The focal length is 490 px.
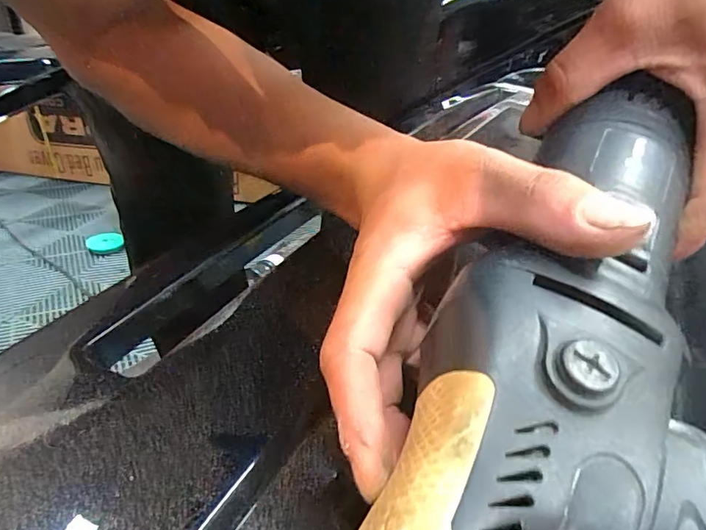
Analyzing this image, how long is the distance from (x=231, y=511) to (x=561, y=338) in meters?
0.127

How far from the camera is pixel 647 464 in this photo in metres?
0.133

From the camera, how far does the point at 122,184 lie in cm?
40.3

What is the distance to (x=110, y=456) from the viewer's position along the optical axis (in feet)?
0.566

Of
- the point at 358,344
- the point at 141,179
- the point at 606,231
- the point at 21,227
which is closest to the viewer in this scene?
the point at 606,231

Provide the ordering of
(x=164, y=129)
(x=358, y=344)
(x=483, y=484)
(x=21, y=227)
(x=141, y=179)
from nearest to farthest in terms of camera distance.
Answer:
(x=483, y=484)
(x=358, y=344)
(x=164, y=129)
(x=141, y=179)
(x=21, y=227)

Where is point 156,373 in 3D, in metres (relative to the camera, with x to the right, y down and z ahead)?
(-0.087, 0.048, 0.206)

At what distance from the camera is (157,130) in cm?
30.9

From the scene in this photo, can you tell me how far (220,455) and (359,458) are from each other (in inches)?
2.39

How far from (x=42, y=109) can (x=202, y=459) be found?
1698mm

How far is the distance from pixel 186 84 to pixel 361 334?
203 millimetres

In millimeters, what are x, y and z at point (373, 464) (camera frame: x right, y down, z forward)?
(6, 64, 154)

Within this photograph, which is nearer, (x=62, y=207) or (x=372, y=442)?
(x=372, y=442)

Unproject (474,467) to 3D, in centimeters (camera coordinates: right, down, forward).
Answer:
(3.1, 5.3, 12.8)

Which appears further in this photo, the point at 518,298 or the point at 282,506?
the point at 282,506

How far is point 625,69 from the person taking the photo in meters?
0.225

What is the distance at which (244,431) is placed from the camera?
0.193m

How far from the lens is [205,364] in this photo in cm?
21.3

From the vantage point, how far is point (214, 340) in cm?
22.6

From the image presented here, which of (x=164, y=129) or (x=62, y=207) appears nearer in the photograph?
(x=164, y=129)

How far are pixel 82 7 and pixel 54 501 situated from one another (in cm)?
25.4

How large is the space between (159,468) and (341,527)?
0.236 ft

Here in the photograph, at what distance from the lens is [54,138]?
1.503 m
